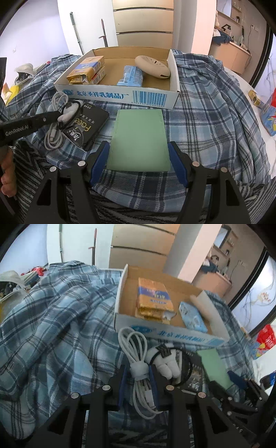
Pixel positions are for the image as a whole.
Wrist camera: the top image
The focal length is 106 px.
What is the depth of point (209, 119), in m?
0.149
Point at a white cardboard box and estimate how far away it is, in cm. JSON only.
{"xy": [121, 94], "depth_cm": 15.6}
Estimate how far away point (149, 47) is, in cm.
24.4
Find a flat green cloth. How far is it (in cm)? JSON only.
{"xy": [140, 136], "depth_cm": 13.3}
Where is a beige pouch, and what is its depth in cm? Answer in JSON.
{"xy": [152, 66], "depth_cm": 18.3}
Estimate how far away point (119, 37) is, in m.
0.775
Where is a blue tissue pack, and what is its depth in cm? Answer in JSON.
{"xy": [132, 77], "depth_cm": 17.6}
